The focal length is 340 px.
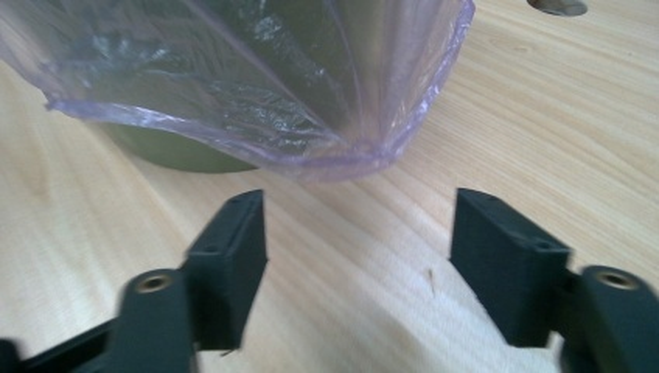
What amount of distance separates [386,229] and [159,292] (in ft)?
0.349

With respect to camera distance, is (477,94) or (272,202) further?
(477,94)

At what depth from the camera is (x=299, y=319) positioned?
0.127m

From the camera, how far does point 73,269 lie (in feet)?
0.455

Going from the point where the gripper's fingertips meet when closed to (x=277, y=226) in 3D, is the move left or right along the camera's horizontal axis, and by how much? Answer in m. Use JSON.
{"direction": "left", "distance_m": 0.032}

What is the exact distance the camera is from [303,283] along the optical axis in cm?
13.6

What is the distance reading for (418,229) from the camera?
0.151 m

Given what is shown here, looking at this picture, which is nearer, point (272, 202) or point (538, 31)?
point (272, 202)

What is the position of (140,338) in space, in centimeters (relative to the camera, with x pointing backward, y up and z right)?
(-5.2, -2.3, -2.9)

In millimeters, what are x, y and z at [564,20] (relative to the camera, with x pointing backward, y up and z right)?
(-275, 137, 195)

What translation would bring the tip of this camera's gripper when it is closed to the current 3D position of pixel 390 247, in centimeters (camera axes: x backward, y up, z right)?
(-3.3, -1.8, 1.8)

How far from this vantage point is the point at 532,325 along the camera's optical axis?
72mm

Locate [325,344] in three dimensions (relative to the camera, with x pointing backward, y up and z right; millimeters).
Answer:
(-121, -57, -1)

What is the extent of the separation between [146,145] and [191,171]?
2.4 cm

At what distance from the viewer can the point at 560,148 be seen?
184 mm

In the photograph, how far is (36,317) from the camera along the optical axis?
0.415ft

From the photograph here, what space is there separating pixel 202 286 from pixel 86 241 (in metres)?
0.113

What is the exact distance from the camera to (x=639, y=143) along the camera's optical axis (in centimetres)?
18.6

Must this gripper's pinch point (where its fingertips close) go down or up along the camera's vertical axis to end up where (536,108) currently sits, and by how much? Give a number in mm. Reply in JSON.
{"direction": "up", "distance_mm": 57}

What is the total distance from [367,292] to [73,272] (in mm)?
121

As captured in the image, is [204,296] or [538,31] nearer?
[204,296]

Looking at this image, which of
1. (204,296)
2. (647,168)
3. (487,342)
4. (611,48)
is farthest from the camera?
(611,48)

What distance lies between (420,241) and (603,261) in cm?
7.7

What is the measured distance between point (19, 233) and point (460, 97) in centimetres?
24.2

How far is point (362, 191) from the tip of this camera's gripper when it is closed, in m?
0.053

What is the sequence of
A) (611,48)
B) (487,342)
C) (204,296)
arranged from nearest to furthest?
(204,296), (487,342), (611,48)

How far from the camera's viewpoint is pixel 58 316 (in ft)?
0.416
